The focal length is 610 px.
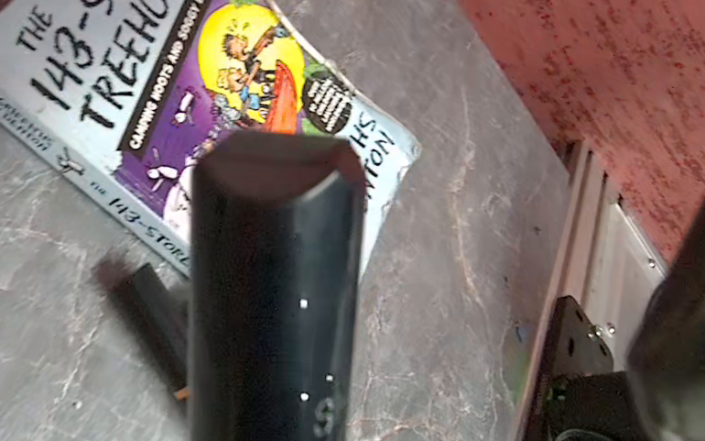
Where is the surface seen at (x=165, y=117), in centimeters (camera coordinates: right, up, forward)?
(-8.2, 4.2, 25.8)

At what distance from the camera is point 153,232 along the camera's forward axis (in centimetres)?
25.2

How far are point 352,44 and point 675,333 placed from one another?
14.45 inches

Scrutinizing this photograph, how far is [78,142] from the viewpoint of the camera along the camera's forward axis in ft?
0.749

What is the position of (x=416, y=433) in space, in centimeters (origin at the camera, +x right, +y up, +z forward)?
(3.2, -11.0, 35.5)

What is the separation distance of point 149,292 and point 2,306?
54 mm

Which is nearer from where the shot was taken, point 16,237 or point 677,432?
point 677,432

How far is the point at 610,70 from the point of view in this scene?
2.064 ft

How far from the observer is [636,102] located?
0.639 meters

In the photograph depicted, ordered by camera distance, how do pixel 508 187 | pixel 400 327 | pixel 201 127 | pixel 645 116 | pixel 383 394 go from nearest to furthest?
pixel 201 127
pixel 383 394
pixel 400 327
pixel 508 187
pixel 645 116

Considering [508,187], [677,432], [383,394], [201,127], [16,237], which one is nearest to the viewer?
[677,432]

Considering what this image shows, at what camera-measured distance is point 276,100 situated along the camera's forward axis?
0.991 feet

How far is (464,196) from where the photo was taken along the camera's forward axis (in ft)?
1.549

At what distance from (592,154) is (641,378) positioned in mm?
633

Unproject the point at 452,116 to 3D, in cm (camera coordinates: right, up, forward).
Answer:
(7.4, 7.7, 49.7)

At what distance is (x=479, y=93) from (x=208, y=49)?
0.315m

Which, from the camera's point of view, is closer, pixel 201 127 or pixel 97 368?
pixel 97 368

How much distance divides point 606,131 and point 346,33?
354 millimetres

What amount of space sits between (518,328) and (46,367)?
34.4 centimetres

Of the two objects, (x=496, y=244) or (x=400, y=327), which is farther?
(x=496, y=244)

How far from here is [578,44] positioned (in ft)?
2.054

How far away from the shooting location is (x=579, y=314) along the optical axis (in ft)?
1.715

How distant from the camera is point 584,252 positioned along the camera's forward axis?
1.928 feet
